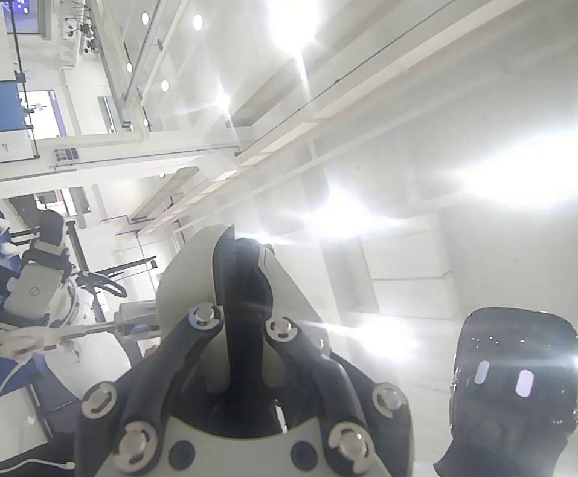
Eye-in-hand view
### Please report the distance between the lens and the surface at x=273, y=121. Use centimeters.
Around 684.3 centimeters

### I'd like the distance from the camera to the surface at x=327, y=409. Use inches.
Around 2.6 inches

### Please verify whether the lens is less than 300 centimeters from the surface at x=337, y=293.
Nope

